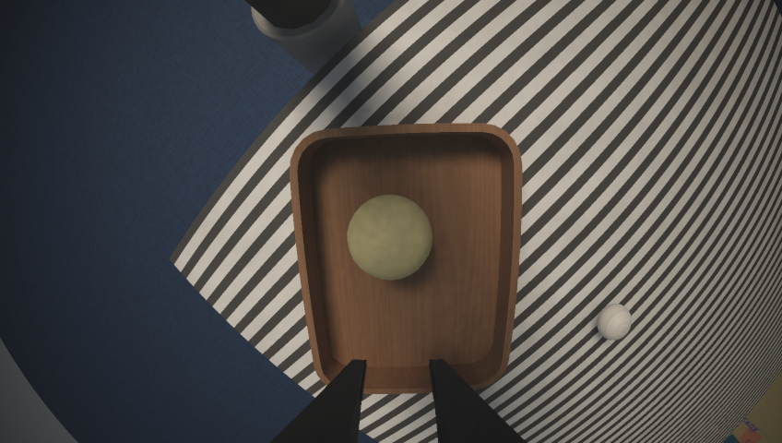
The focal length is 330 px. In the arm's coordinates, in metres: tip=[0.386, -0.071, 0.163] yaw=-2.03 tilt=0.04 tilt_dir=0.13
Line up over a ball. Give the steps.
Ball: pixel (389, 237)
Spot straight below the gripper: (400, 266)
Gap right in the image: about -0.007 m
Gap up in the image: about 0.045 m
Image right, in the arm's axes = (cos(yaw), sin(yaw)) = (cos(-2.03), sin(-2.03)) = (-0.443, -0.896)
Image up, in the arm's axes = (-sin(yaw), cos(yaw)) = (0.896, -0.443)
Move = gap right * image right + gap up * image up = -0.007 * (-0.443, -0.896) + 0.045 * (0.896, -0.443) = (0.043, -0.014) m
Target = tip + move = (0.386, -0.071) + (0.043, -0.014) = (0.429, -0.085) m
Distance to move = sqrt(0.043^2 + (-0.014)^2) = 0.045 m
Lined up already (within 0.02 m)? 0.045 >= 0.02, so no
